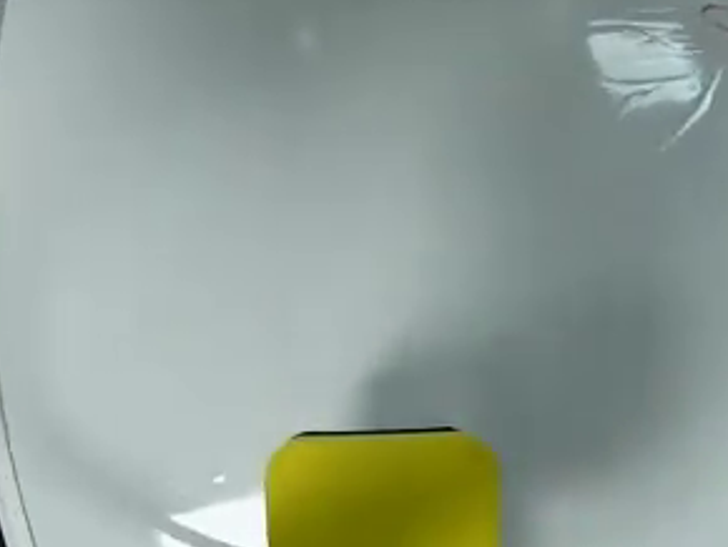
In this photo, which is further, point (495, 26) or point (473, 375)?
point (495, 26)

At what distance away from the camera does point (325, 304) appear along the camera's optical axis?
0.580 ft

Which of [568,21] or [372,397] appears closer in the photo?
[372,397]

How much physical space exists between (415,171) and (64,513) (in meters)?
0.185

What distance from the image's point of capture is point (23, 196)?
196 mm

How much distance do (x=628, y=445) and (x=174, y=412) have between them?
0.159m

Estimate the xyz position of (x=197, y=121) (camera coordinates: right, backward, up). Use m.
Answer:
(-0.065, -0.196, 0.061)

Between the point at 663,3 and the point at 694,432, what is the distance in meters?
0.194

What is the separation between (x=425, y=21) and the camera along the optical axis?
0.658ft

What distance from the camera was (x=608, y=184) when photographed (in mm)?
181

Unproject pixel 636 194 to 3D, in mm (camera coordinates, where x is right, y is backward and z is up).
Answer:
(101, -179, 32)

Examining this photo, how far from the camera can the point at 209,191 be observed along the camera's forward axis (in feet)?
0.619

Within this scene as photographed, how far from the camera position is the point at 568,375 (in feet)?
0.548

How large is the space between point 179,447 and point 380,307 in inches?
3.35

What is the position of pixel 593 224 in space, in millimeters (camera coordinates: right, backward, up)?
(82, -178, 19)

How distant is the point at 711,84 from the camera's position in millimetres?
189

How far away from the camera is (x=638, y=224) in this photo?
177 millimetres

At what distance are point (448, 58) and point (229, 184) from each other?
0.317 feet

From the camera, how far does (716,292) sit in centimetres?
17.0

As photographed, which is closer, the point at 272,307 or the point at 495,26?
the point at 272,307

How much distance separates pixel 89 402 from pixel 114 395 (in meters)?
0.012
